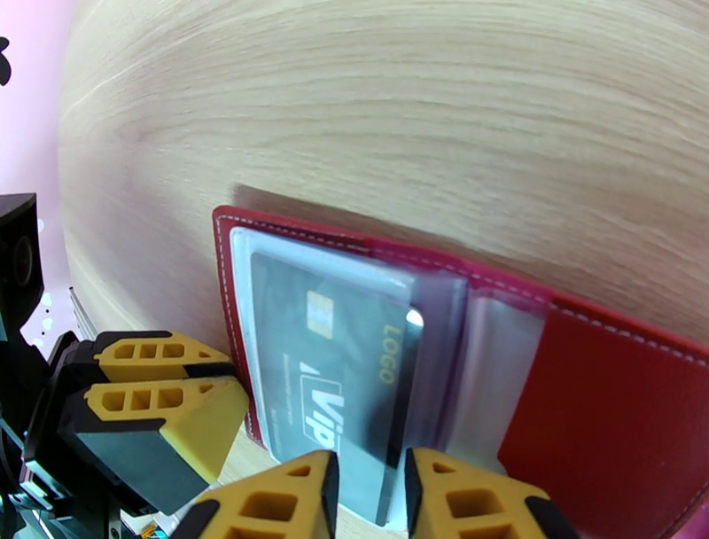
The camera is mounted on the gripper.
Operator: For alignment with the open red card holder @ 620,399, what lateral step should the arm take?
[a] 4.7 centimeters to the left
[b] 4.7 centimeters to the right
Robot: b
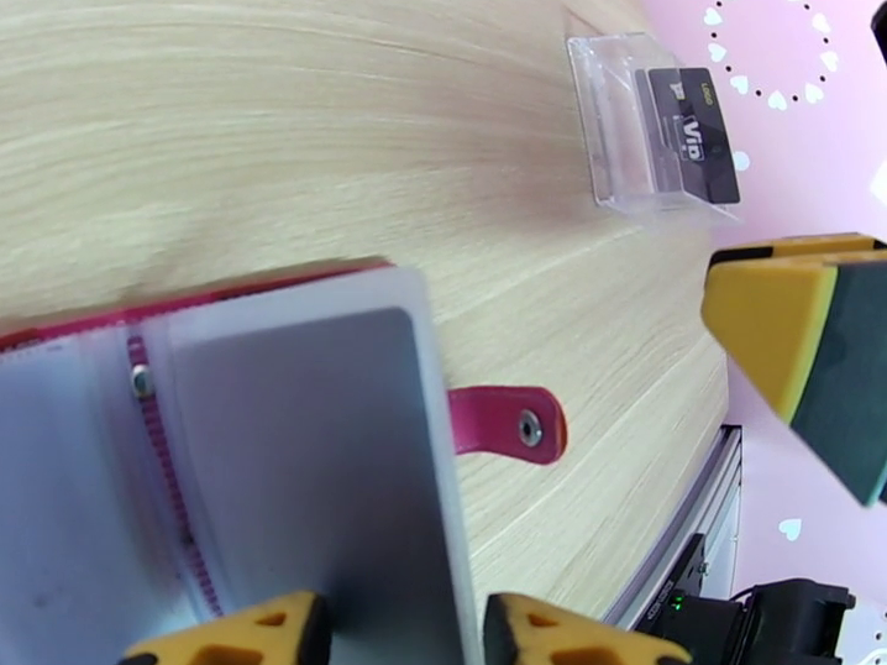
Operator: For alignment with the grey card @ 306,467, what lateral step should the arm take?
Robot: 1.7 centimeters to the left
